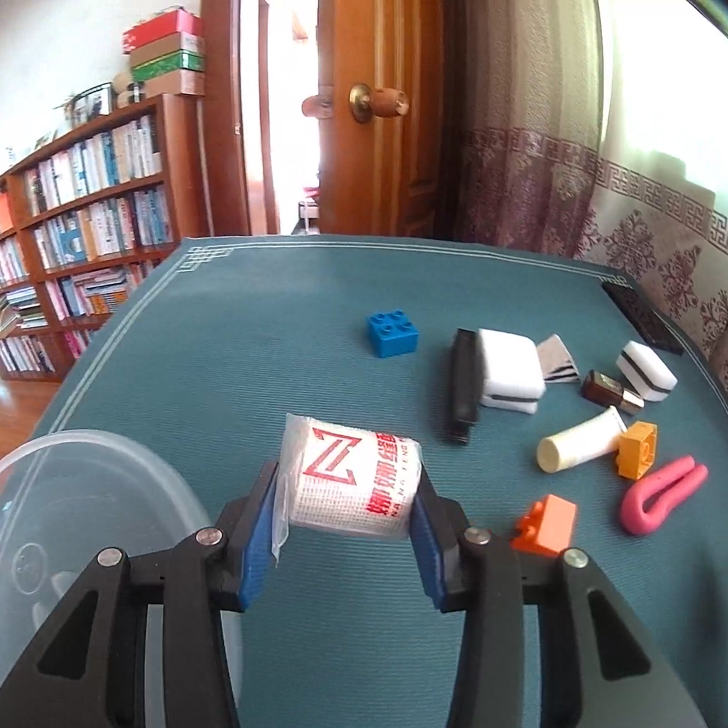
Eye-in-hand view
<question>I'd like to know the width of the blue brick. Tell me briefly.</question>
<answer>Close to 36 mm.</answer>
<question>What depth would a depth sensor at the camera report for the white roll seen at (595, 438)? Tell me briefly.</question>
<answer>About 184 mm.</answer>
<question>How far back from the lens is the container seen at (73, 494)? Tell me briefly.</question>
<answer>Roughly 163 mm.</answer>
